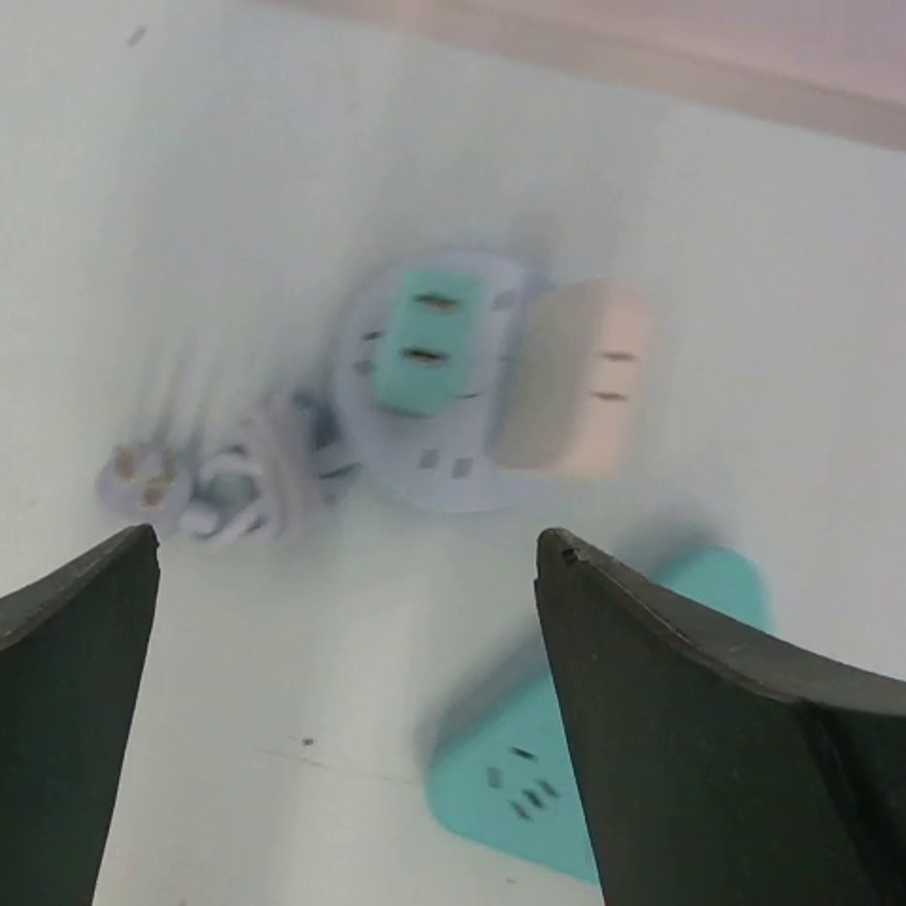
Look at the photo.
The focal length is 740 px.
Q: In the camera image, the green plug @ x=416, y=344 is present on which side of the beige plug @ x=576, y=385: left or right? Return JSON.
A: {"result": "left"}
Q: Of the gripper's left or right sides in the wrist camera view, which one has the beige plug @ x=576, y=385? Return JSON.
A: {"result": "right"}
